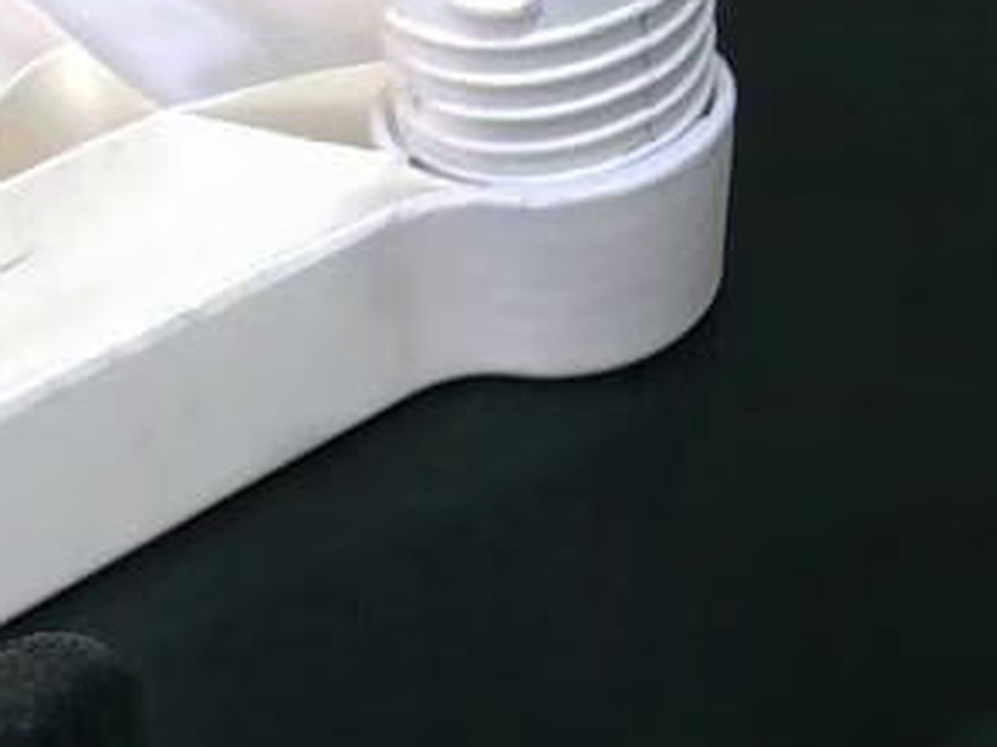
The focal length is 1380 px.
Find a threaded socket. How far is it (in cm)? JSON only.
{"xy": [549, 86], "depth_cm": 18.1}
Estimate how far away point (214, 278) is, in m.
0.187
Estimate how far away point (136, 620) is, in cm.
19.2
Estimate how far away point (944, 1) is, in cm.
28.0
